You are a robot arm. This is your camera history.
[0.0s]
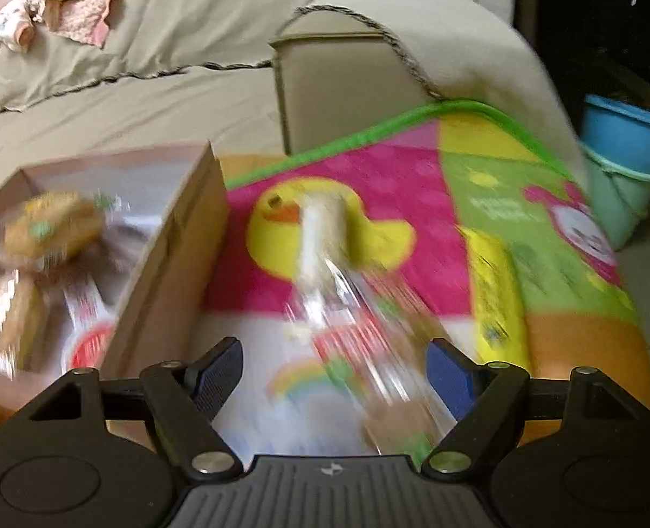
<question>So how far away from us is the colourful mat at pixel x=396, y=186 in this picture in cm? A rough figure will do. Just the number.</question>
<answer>33</answer>
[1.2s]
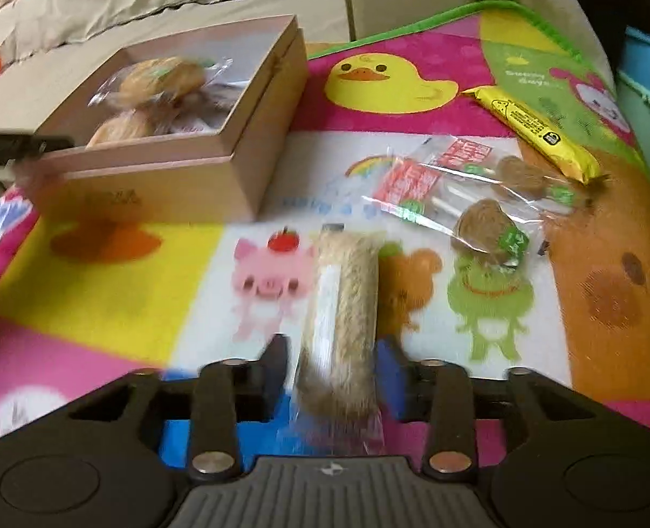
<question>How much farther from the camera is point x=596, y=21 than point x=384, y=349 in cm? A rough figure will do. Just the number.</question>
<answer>50</answer>
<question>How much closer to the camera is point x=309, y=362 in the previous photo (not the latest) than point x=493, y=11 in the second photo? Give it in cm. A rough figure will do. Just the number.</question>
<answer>14</answer>
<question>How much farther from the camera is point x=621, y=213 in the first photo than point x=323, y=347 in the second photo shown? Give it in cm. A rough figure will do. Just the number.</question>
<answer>74</answer>
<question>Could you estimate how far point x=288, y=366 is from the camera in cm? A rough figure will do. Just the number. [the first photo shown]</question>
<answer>21</answer>
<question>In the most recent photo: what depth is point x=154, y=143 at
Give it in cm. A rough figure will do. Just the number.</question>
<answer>20</answer>
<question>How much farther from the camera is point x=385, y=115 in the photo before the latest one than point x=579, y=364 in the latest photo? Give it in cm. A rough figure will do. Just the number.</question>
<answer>20</answer>
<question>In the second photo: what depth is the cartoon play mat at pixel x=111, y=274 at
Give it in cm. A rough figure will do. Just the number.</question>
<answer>23</answer>
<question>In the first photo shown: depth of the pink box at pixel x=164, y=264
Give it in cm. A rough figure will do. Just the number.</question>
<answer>20</answer>
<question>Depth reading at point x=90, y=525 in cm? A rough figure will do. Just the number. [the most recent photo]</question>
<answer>4</answer>
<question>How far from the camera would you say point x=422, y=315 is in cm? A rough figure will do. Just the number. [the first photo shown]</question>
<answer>21</answer>
